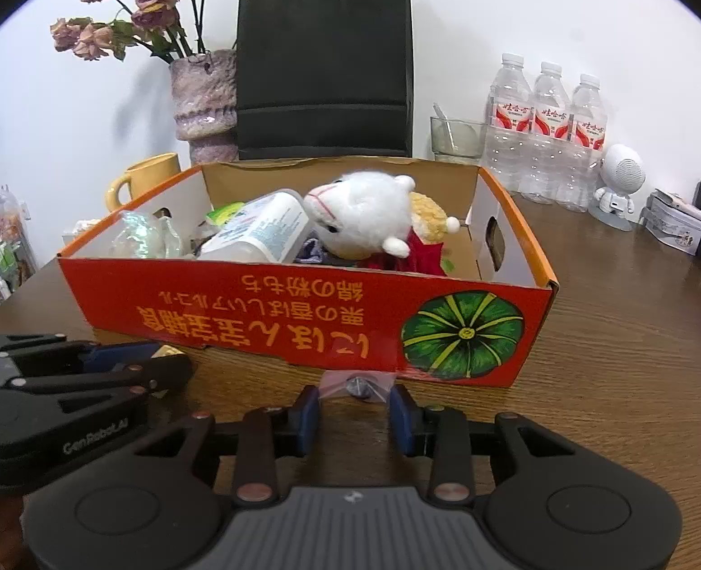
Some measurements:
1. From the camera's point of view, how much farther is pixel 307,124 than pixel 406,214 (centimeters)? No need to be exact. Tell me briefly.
About 25 centimeters further away.
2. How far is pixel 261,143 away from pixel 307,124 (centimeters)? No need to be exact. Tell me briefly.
Around 8 centimeters, point to point.
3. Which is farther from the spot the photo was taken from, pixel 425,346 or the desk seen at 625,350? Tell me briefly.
The desk seen at 625,350 is the more distant one.
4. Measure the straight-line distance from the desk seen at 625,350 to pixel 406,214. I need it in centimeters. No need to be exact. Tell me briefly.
Roughly 20 centimeters.
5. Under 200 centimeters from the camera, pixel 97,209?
Yes.
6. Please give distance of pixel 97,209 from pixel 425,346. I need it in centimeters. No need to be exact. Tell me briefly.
The distance is about 109 centimeters.
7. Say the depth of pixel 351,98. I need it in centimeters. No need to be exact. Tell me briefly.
Its depth is about 40 centimeters.
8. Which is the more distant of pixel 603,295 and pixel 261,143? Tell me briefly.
Pixel 261,143, it's more distant.
